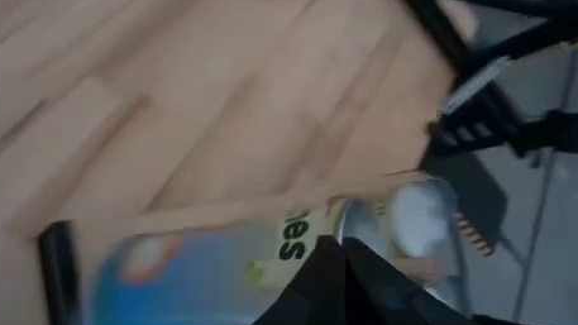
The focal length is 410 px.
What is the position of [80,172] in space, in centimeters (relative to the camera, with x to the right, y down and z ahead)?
(-21.7, 1.1, 43.6)

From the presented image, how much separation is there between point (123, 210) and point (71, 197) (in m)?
0.052

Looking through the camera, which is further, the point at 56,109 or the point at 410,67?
the point at 410,67

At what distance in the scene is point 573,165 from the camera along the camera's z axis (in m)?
3.253

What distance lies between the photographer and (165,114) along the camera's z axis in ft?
1.637

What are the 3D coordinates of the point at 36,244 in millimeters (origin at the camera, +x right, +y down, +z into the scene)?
(-245, 80, 401)

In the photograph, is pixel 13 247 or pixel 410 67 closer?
pixel 13 247

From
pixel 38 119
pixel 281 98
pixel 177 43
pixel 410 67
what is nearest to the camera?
pixel 38 119

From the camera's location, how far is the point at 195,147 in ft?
1.683

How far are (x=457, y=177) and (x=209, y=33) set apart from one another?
2.006m

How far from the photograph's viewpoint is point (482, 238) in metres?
2.294

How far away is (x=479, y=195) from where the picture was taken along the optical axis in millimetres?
2349

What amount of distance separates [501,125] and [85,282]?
34.41 inches

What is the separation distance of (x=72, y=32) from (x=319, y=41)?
35.3 cm

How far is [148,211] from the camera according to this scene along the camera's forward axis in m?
0.468

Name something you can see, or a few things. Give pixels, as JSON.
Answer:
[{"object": "can", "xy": [267, 266]}]

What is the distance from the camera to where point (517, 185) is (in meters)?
2.680

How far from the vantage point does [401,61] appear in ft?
2.549
